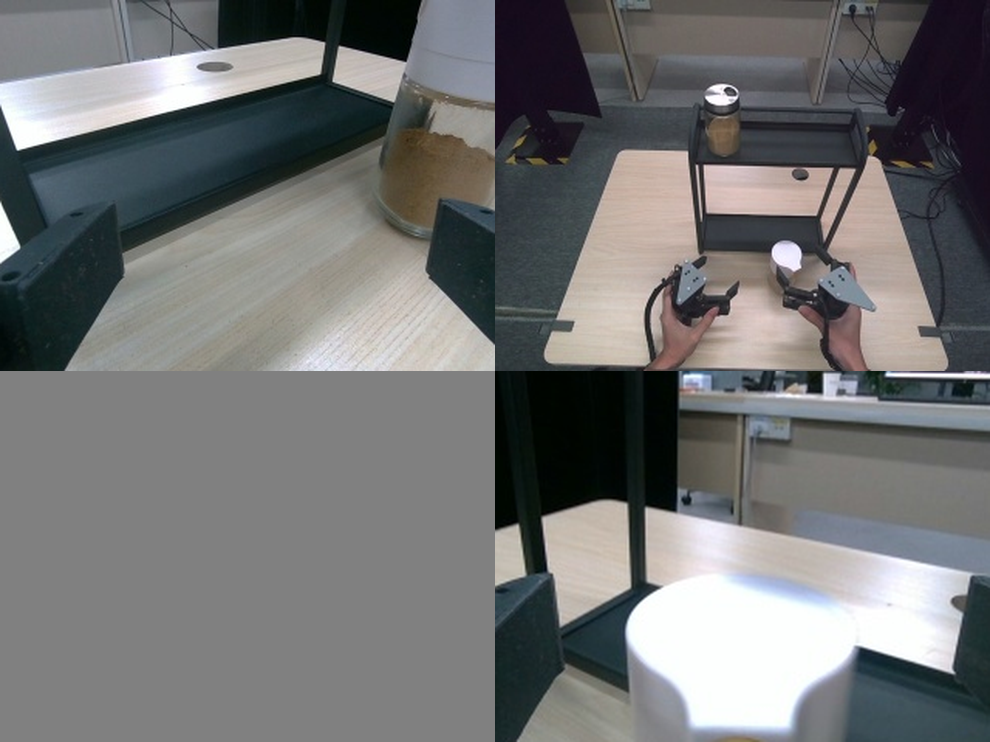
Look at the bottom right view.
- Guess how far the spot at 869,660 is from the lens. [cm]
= 22.6
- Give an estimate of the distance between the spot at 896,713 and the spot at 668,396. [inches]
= 44.7
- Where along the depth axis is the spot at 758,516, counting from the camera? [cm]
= 166.7
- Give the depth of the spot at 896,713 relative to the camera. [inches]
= 7.9
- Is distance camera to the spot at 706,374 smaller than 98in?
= nope
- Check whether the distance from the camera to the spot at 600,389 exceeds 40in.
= yep
